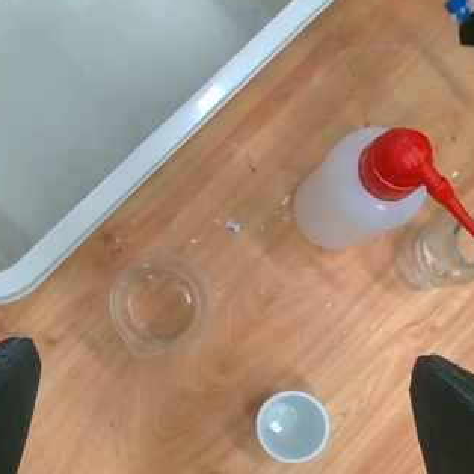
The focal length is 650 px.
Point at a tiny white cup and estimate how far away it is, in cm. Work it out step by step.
Location: (290, 414)
Edge pixels: (257, 427), (329, 427)
Apparent size = 329 − 257 = 72 px
Physical size ≈ 4.6 cm
Depth = focal length × physical size ÷ apparent size = 650 × 4.6 ÷ 72 = 41.5 cm
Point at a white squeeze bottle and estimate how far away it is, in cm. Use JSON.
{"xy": [361, 195], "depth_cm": 34.6}
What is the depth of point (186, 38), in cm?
45.3
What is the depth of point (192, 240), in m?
0.447
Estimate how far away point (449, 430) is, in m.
0.123
